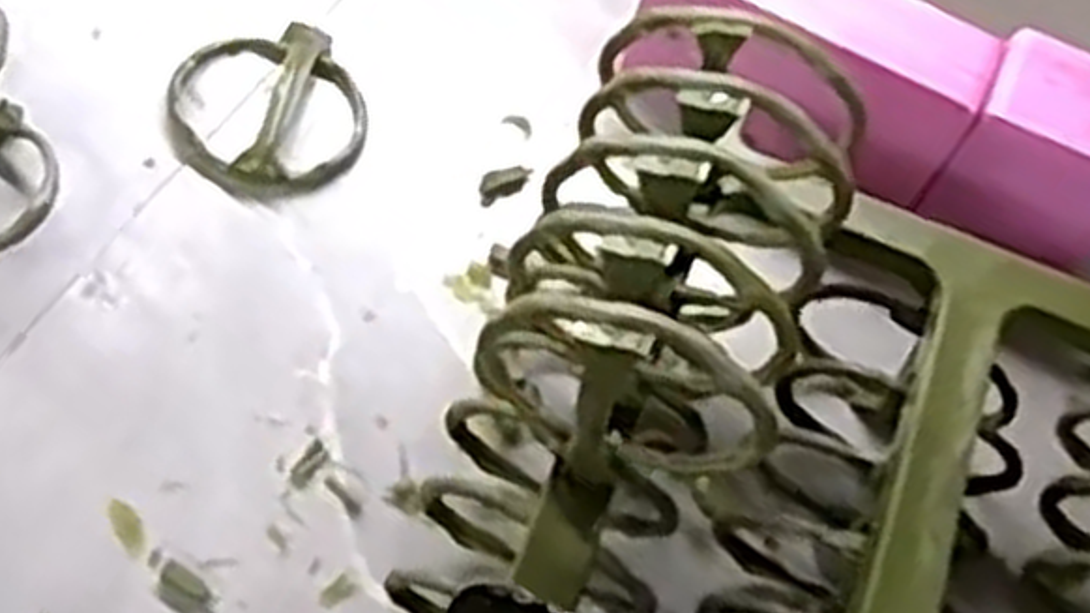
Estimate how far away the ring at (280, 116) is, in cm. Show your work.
Edge pixels: (162, 114), (368, 116)
True span ≈ 7.1 cm
Span in the image = sqrt((368 - 162)^2 + (116 - 114)^2) = 206 px
Focal length ≈ 1480 px
Distance = focal length * true span / span in the image = 1480 * 7.1 / 206 = 51.0 cm
